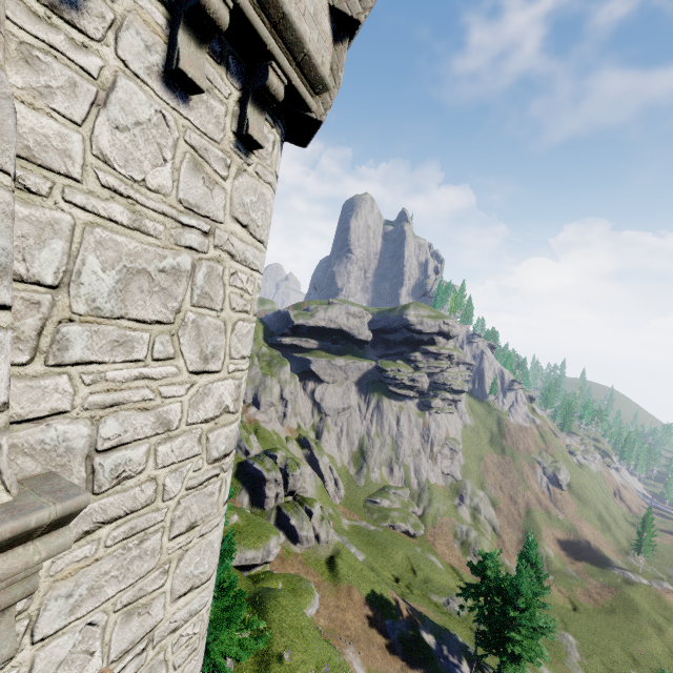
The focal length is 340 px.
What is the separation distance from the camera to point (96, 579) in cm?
329

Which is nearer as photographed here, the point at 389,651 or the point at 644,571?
the point at 389,651

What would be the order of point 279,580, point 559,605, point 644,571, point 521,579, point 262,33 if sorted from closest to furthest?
point 262,33
point 279,580
point 521,579
point 559,605
point 644,571

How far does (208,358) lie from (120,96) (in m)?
2.67

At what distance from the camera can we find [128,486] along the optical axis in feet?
11.3

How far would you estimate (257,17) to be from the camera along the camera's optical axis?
3.46 m

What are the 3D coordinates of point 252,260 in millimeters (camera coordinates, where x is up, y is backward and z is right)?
(1058, -4672, -1161)

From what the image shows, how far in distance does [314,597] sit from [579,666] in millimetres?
43444

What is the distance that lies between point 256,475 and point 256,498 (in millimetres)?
2602

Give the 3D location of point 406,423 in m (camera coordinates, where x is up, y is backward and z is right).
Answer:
(-20.48, -79.44, 16.51)

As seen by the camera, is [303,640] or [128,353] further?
[303,640]

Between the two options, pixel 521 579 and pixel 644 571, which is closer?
pixel 521 579

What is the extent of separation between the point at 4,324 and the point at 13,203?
78cm

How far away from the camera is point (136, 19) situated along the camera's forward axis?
281 centimetres

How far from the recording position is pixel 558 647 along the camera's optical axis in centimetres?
4559

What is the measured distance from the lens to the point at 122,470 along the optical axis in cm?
336

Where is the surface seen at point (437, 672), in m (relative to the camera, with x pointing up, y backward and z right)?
(-30.80, -30.84, 9.30)

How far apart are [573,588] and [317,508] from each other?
53241 mm

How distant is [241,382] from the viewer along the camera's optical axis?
4887mm

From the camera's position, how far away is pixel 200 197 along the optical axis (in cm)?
369

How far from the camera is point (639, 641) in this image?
49688 millimetres

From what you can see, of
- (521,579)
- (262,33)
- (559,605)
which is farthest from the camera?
(559,605)

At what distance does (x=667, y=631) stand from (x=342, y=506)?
53351mm
